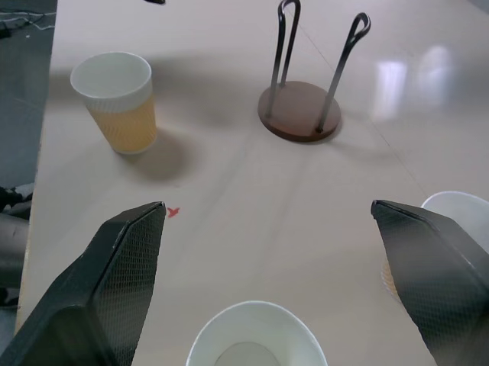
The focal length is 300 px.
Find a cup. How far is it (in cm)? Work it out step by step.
Location: (112, 80)
Edge pixels: (97, 55), (153, 142)
Size in pixels = √((153 - 97)² + (142 - 55)²) = 103 px
True size ≈ 10.1 cm
Depth = focal length · true size / size in pixels = 300 · 10.1 / 103 = 29.4 cm
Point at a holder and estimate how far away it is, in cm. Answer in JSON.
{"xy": [301, 112], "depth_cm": 36.9}
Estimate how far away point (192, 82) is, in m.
0.403
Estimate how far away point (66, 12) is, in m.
0.491
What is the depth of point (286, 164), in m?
0.330
